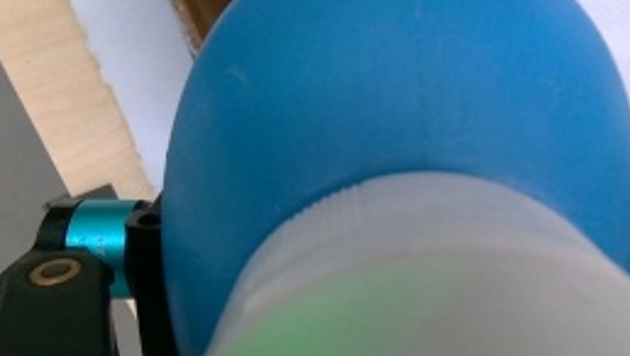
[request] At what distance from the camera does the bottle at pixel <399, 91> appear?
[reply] 8.4 cm.
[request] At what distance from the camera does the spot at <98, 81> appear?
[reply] 41.4 cm.
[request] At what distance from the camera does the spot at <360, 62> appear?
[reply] 8.6 cm.
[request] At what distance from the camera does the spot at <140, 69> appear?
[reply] 40.9 cm.
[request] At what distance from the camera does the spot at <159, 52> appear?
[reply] 40.3 cm.
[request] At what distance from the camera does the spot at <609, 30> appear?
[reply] 38.0 cm.
